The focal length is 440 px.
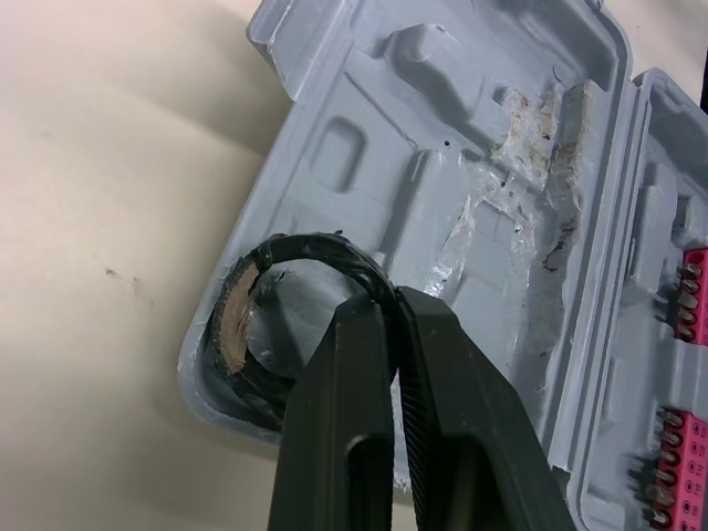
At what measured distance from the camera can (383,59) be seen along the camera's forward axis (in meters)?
0.14

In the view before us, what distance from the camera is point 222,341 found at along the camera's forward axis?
0.10m

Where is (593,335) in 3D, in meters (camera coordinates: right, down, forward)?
(0.088, 0.025, 0.158)

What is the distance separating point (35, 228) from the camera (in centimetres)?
10.7

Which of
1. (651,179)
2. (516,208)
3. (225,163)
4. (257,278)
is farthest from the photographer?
(651,179)

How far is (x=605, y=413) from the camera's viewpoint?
0.17 metres

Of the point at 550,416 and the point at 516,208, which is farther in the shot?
the point at 516,208

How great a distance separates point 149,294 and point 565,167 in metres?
0.16

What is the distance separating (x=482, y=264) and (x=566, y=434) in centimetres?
6.4

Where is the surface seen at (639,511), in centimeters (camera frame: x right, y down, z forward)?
(11.6, 9.9, 17.3)

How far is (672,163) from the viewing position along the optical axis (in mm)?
217

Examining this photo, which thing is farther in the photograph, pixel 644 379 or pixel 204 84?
pixel 644 379

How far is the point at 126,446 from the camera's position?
0.361ft

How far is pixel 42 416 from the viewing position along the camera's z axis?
0.341 feet

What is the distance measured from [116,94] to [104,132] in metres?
0.01

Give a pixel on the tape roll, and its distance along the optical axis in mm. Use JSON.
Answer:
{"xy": [240, 333], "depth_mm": 100}

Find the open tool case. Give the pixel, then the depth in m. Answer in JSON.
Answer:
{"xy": [466, 167], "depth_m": 0.158}

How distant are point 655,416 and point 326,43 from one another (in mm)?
197

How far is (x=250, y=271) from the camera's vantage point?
100mm
